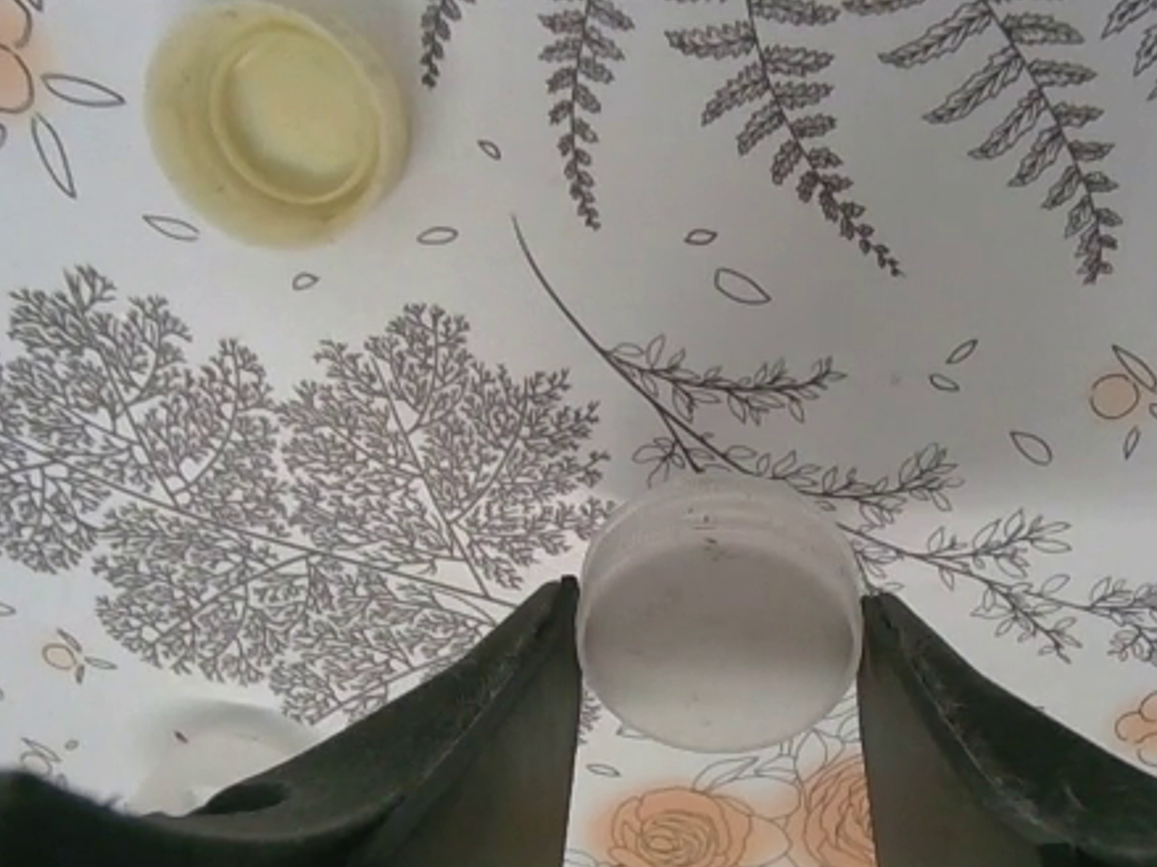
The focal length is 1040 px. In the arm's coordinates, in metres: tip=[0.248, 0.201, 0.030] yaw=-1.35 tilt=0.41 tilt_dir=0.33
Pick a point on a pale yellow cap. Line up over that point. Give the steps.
Pale yellow cap: pixel (280, 111)
Going straight down, the gripper lands at: (720, 608)
Error right in the image ~ -0.061 m
Error up in the image ~ 0.066 m
Image right, in the arm's axes = (cos(yaw), sin(yaw)) = (cos(-1.35), sin(-1.35)) = (0.219, -0.976)
Image up, in the arm's axes = (-sin(yaw), cos(yaw)) = (0.976, 0.219)
Move = error right * image right + error up * image up = -0.061 * (0.219, -0.976) + 0.066 * (0.976, 0.219) = (0.051, 0.074) m
Goal = tip + move = (0.248, 0.201) + (0.051, 0.074) = (0.299, 0.275) m
Distance to move = sqrt(0.051**2 + 0.074**2) = 0.090 m
Lined up to begin with (within 0.02 m)? 0.090 >= 0.02, so no
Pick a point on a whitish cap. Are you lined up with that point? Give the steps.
Whitish cap: pixel (720, 607)
Going straight down, the gripper lands at: (720, 608)
Error right in the image ~ 0.001 m
Error up in the image ~ 0.009 m
Image right, in the arm's axes = (cos(yaw), sin(yaw)) = (cos(-1.35), sin(-1.35)) = (0.219, -0.976)
Image up, in the arm's axes = (-sin(yaw), cos(yaw)) = (0.976, 0.219)
Move = error right * image right + error up * image up = 0.001 * (0.219, -0.976) + 0.009 * (0.976, 0.219) = (0.009, 0.001) m
Goal = tip + move = (0.248, 0.201) + (0.009, 0.001) = (0.257, 0.202) m
Distance to move = sqrt(0.009**2 + 0.001**2) = 0.009 m
Lined up (within 0.02 m)? 0.009 < 0.02, so yes
